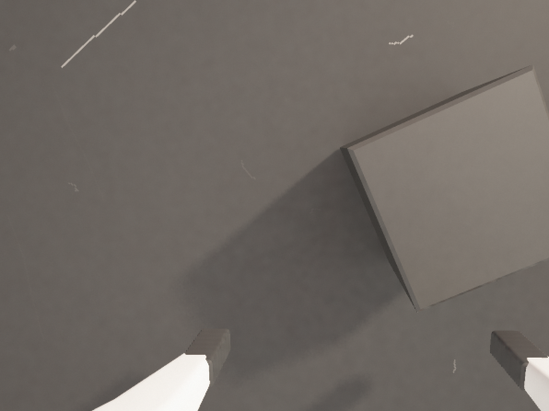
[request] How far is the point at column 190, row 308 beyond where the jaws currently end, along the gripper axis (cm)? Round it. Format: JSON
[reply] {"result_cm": 3}
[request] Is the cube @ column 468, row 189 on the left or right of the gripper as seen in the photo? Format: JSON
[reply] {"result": "right"}
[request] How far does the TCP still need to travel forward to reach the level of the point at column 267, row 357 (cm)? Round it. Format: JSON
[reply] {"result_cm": 3}
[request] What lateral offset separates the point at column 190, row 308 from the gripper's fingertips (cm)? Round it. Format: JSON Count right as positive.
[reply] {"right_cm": -6}
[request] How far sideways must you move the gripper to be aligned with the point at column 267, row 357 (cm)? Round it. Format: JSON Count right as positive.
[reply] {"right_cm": -3}
